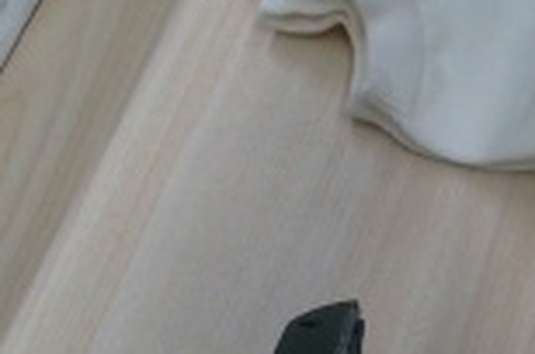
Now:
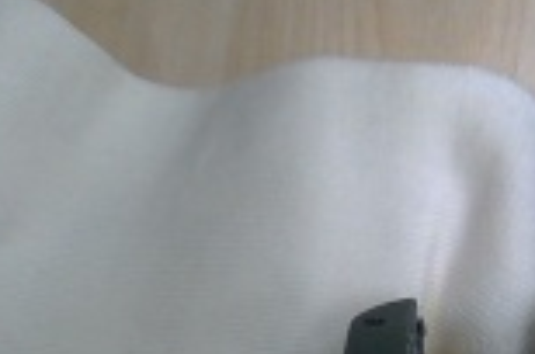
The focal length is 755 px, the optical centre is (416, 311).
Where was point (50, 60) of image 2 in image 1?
out of view
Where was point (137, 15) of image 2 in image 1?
out of view
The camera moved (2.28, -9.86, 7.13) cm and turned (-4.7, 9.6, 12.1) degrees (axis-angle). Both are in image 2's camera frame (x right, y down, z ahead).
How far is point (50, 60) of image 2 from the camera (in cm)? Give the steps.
Same point in image 1: out of view, so can't triangulate
Depth: about 13.5 cm
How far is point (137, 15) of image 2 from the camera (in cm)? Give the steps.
Same point in image 1: out of view, so can't triangulate
Depth: about 13.9 cm
